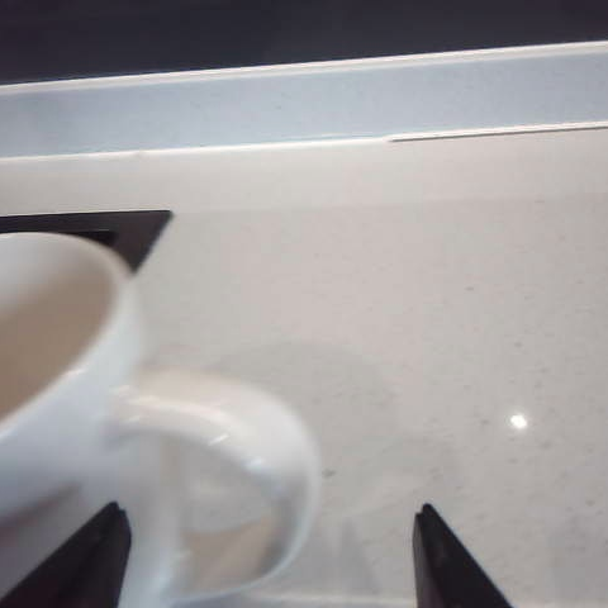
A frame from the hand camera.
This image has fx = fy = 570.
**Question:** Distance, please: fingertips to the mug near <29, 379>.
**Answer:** Something like 10.2 centimetres.

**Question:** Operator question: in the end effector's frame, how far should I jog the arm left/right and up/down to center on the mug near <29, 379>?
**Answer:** You'd move 7.7 centimetres to the left and 2.2 centimetres down.

